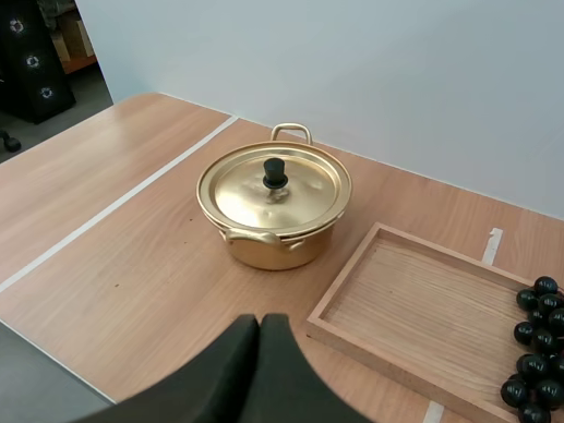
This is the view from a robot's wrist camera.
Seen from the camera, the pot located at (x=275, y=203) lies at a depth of 17.5 inches.
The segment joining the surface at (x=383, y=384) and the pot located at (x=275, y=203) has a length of 8.0 inches.
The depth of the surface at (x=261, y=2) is 22.5 inches.
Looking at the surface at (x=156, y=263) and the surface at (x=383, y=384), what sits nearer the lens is the surface at (x=383, y=384).
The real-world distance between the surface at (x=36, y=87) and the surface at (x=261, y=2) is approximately 70.5 inches.
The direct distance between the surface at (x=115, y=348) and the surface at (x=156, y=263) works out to 4.2 inches.
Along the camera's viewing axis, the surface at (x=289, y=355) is 3.5 inches out.
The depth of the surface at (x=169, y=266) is 19.0 inches.
